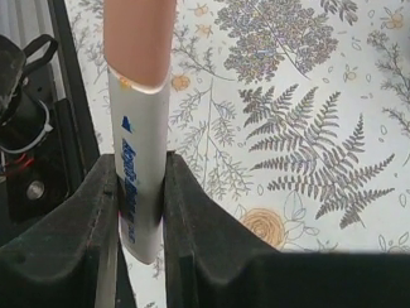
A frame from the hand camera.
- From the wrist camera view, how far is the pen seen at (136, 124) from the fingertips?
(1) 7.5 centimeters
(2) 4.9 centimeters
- 2
